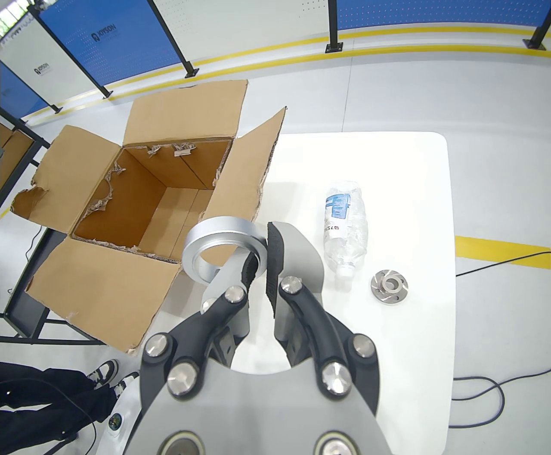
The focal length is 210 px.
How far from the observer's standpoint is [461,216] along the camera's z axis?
2.858 feet

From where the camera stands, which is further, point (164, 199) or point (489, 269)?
point (489, 269)

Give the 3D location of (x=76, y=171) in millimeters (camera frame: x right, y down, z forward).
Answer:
(-411, -123, 426)

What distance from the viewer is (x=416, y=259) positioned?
35.6cm

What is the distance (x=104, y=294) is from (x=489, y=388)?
43.13 inches

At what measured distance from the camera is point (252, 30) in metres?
1.700

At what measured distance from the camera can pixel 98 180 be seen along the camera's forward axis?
1.438 ft

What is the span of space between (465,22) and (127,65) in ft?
10.238

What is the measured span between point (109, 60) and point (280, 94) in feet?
6.732

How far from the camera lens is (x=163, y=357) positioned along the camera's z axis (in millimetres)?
65

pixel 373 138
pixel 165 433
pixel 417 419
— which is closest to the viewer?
pixel 165 433

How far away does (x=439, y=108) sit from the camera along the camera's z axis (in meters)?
1.213

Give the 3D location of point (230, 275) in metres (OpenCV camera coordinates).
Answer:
(-0.019, 0.023, 0.100)

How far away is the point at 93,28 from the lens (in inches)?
71.00

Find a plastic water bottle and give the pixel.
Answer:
(345,226)

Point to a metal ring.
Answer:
[224,246]

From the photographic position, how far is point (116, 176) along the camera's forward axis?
0.468 m

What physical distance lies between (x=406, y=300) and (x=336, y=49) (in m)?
2.119

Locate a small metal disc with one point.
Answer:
[388,287]

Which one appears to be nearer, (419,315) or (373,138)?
(419,315)
